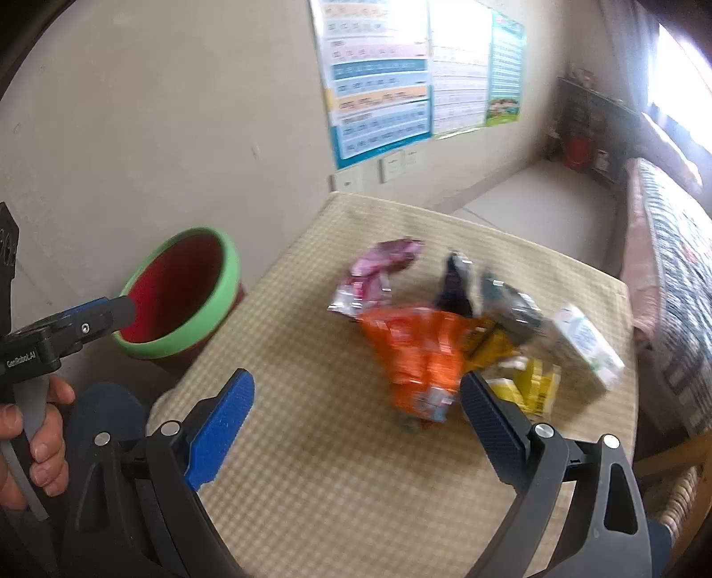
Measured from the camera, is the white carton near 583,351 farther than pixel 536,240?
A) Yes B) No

B

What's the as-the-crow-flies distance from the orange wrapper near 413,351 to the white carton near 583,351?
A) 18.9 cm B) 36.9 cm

A

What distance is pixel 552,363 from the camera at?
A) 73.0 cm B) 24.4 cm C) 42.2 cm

B

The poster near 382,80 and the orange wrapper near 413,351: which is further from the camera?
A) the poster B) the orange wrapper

A

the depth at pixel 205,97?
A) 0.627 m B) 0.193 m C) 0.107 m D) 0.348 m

D

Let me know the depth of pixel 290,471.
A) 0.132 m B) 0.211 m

B

